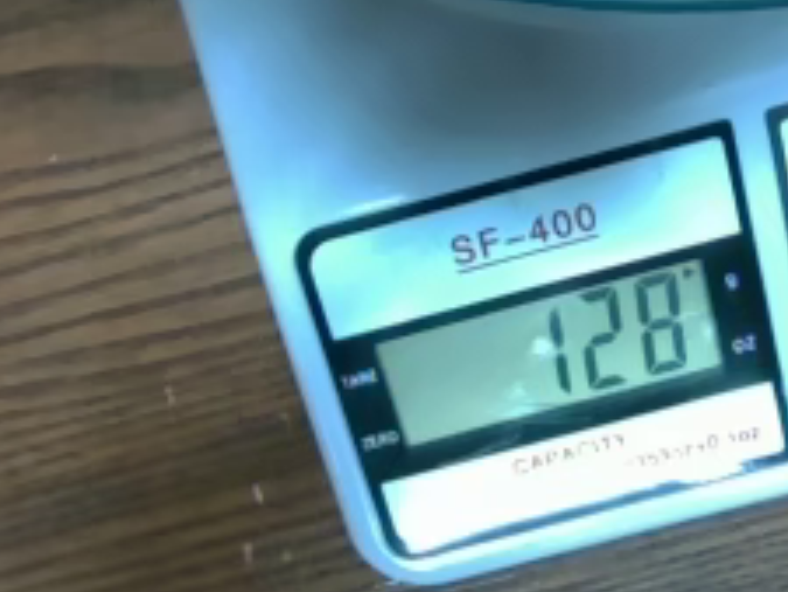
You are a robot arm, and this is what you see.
<question>Camera-to-display near (621, 334) range? Report lengths in millimetres. A rough figure will do.</question>
<answer>179 millimetres.</answer>
<question>Judging by the image, how wide do you think the display near (621, 334) is? Report lengths in millimetres. A rough figure will do.</question>
<answer>17 millimetres.</answer>
<question>Give me the depth of the white scale near (698, 260). Report lengths in millimetres. A rough figure will do.</question>
<answer>176 millimetres.</answer>
<question>Report the point-to-point distance between the white scale near (698, 260) and the display near (621, 334). Report lengths in millimetres. A rough figure will do.</question>
<answer>17 millimetres.</answer>
